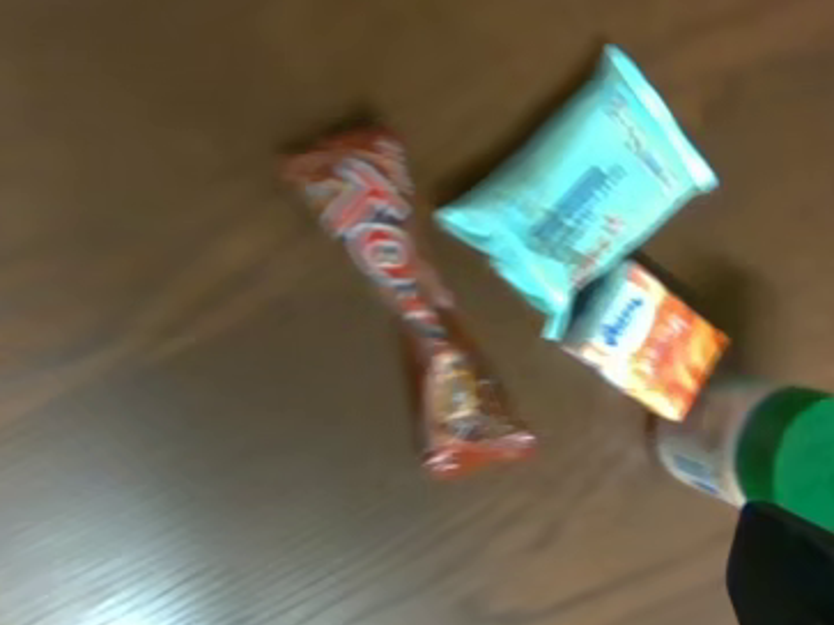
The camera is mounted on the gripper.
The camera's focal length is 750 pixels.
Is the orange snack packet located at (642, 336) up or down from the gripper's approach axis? down
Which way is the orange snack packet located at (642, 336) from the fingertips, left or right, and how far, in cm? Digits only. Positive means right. 15.0
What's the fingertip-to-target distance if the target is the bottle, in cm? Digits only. 31.0
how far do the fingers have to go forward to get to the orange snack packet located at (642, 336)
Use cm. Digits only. 25.8
